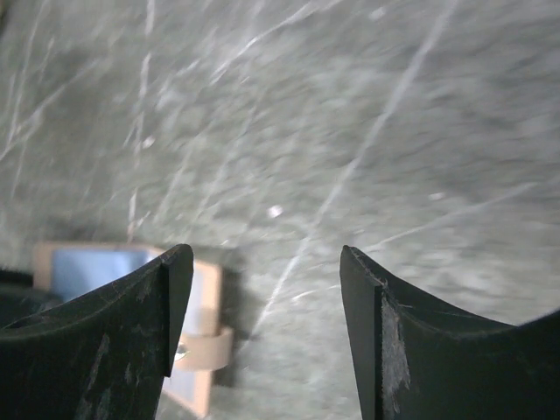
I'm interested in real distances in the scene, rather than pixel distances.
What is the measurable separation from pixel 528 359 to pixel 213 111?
243 mm

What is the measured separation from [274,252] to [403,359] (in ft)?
0.594

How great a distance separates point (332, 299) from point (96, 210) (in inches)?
7.95

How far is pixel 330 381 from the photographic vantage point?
24.4 centimetres

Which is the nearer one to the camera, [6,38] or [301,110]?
[301,110]

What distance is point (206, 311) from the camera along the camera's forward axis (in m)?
0.252

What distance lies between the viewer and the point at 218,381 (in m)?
0.275

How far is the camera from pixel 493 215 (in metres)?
0.201

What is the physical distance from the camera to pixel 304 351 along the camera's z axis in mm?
249

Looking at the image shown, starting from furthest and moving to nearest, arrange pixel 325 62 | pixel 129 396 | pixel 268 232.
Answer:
pixel 268 232
pixel 325 62
pixel 129 396

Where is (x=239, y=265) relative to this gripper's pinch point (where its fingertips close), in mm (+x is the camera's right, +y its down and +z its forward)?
(-22, 20, 112)

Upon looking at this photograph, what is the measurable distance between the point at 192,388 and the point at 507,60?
27.0cm

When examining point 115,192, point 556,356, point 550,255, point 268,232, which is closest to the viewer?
point 556,356

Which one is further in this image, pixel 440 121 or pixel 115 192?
pixel 115 192

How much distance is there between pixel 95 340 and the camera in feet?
0.236

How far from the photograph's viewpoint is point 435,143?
20.9cm

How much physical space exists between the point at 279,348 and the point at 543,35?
23.3 centimetres

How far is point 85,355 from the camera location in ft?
0.225

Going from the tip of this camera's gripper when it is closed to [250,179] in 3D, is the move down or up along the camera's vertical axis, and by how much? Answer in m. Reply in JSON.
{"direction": "up", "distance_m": 0.038}

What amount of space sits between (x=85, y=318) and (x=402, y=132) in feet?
0.614

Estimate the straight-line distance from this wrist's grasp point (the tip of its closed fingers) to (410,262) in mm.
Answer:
108

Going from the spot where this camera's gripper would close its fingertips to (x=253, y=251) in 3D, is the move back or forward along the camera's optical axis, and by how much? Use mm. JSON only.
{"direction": "forward", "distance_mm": 107}

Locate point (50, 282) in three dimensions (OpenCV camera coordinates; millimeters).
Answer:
(-171, 54, 281)

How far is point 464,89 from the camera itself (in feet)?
0.659

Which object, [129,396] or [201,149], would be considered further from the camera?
[201,149]

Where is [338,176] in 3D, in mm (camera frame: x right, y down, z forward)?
(35, -20, 230)

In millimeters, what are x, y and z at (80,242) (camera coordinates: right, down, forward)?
(-167, 27, 316)
